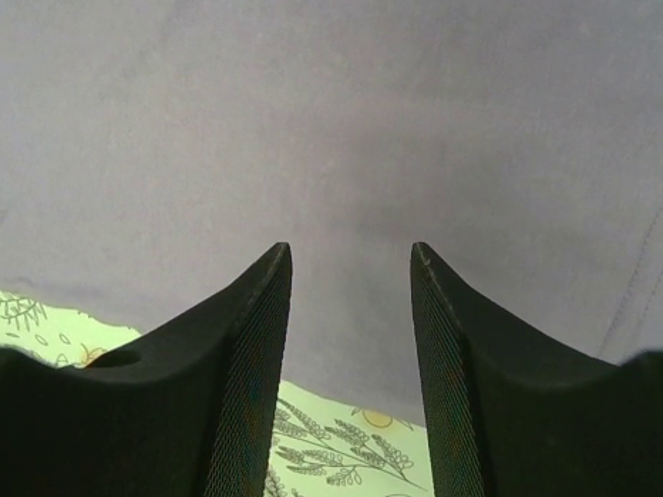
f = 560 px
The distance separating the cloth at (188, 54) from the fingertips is 10 centimeters.
